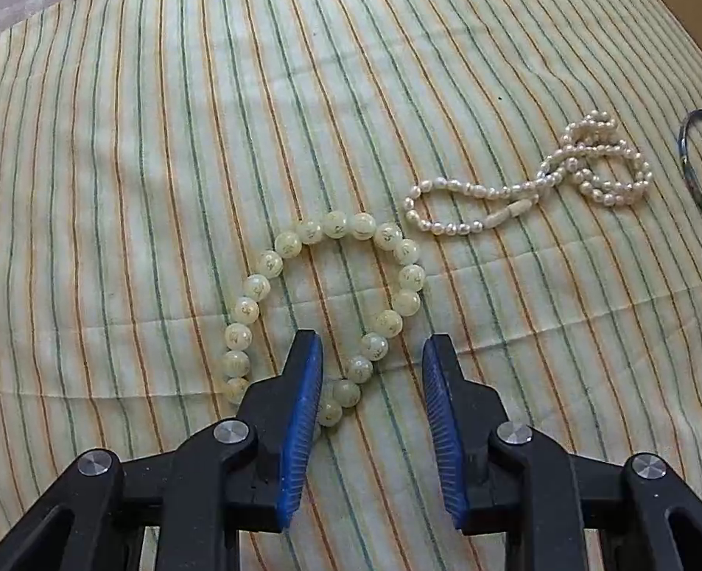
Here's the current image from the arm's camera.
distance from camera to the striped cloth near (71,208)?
12.9 cm.

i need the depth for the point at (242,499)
7.1 cm.

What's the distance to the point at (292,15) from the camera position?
15.5 cm.

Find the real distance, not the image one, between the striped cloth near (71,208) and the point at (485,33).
17.1 cm.

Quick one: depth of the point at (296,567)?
10.5 cm.

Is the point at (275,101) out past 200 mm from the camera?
No.

